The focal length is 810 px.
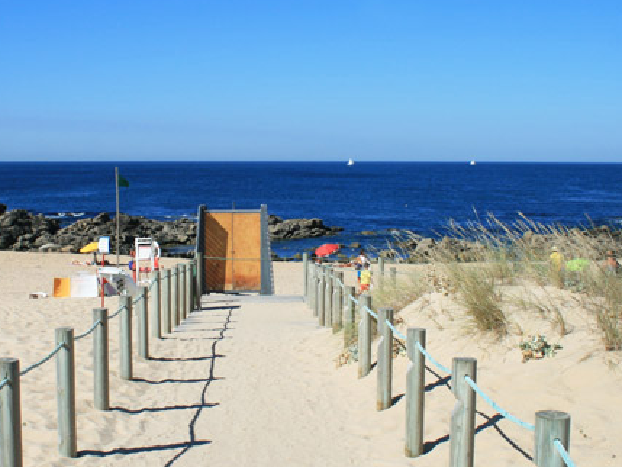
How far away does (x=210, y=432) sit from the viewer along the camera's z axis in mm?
6436

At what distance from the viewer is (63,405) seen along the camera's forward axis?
5.59 meters

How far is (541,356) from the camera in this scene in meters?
6.53

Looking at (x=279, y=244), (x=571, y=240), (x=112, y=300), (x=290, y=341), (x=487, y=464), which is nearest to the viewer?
(x=487, y=464)

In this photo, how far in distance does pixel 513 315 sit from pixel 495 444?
2.24m

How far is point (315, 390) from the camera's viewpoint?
306 inches

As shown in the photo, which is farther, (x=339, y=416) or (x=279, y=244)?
(x=279, y=244)

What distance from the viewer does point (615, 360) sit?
614 centimetres

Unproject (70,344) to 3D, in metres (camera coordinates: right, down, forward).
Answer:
(-1.71, 0.79, 5.64)

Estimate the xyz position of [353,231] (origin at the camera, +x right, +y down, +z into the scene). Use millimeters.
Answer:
(2366, -123, 46301)

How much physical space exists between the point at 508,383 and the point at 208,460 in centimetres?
234

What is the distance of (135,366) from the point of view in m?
8.86

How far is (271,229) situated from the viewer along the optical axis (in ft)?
139

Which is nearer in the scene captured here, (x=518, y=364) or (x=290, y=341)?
(x=518, y=364)

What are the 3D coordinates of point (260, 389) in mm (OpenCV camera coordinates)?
(-505, 1538, 7946)

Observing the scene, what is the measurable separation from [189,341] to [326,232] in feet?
108

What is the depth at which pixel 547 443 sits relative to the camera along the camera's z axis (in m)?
3.13

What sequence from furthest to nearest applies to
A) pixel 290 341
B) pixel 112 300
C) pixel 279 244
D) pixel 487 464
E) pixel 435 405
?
pixel 279 244
pixel 112 300
pixel 290 341
pixel 435 405
pixel 487 464

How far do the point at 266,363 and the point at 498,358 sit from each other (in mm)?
3284

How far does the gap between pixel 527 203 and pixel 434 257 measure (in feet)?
202

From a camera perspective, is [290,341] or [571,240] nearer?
[571,240]

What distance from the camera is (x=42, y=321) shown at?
12.9 metres

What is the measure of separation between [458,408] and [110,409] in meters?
3.70
